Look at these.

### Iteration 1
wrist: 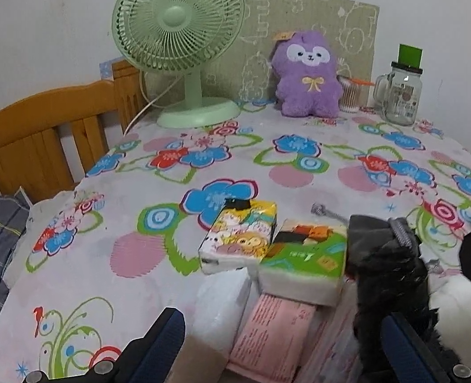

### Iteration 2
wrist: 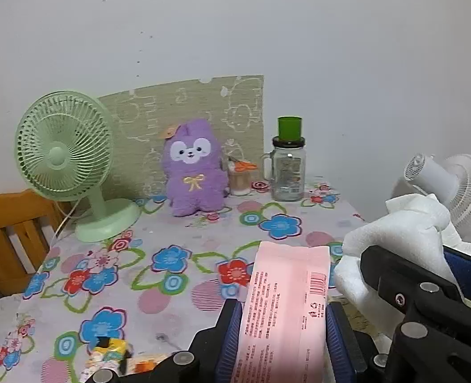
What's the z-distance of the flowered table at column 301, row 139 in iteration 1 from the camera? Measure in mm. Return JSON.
{"result_mm": 433}

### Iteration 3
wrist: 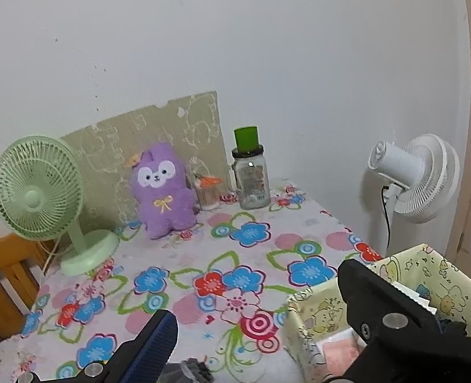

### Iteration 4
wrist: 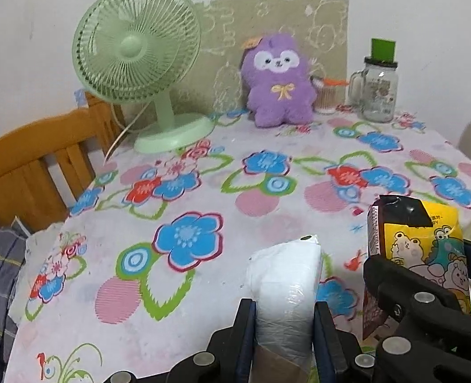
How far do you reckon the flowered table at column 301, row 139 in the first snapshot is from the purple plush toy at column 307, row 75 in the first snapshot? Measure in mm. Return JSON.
{"result_mm": 173}
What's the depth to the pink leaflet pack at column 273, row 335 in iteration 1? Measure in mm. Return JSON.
{"result_mm": 151}
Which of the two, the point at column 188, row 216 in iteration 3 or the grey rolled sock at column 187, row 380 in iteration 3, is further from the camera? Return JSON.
{"result": "point at column 188, row 216 in iteration 3"}
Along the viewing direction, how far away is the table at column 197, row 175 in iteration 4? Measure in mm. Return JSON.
{"result_mm": 422}
